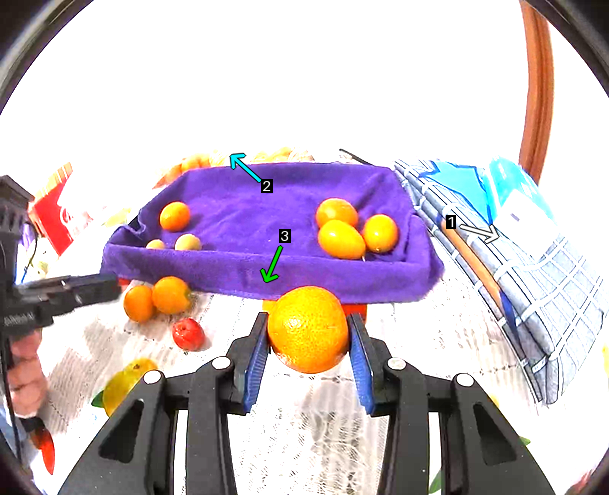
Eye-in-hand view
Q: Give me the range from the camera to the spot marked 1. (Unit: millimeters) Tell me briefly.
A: 175 mm or so.
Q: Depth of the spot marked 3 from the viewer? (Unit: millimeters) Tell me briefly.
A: It's roughly 173 mm from the lens.
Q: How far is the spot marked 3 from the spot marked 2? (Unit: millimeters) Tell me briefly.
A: It's about 327 mm.
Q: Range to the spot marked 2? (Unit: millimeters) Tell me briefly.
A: It's roughly 397 mm from the lens.
